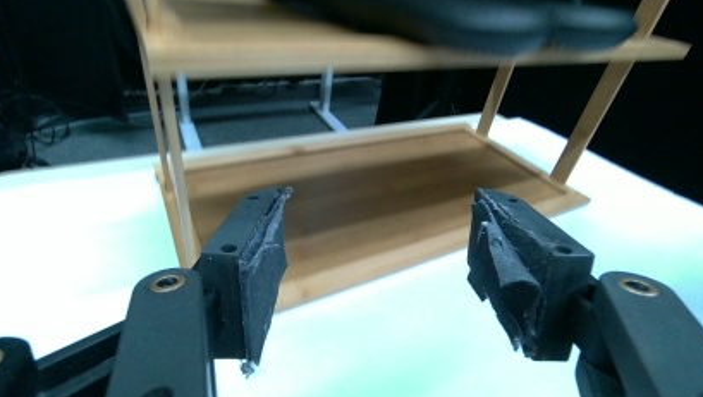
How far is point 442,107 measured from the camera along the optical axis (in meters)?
1.688

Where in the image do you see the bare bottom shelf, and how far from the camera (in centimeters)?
(370,179), 43.7 centimeters

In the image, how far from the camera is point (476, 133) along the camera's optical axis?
583 mm

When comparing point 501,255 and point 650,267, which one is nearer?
point 501,255

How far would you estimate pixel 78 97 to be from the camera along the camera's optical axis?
1601 millimetres

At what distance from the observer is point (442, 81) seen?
161.6cm

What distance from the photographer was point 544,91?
1095mm

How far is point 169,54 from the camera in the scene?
14.8 centimetres

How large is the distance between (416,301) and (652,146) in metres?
0.853

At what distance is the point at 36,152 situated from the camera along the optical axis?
4.917ft

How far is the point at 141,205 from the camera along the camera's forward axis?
356mm

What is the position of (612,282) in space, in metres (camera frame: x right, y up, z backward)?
(0.047, -0.015, -0.067)

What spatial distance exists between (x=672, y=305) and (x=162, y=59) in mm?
171

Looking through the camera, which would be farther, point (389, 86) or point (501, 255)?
point (389, 86)

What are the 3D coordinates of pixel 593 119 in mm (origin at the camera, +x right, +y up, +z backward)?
(279, 91, -431)

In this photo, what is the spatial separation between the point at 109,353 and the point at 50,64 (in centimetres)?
198.6

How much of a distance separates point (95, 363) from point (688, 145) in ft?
3.493

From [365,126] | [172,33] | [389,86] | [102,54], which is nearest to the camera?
[172,33]
